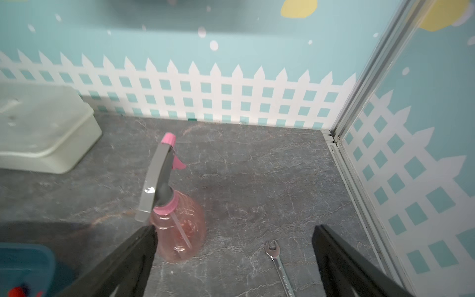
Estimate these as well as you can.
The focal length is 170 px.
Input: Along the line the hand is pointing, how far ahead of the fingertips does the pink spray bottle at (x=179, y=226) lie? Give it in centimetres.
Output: 8.8
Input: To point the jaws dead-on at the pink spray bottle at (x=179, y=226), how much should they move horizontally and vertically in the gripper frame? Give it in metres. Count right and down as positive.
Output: (-0.073, 0.102)
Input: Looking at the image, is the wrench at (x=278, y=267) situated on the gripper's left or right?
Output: right
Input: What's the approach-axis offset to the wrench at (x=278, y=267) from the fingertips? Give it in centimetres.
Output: 9.6
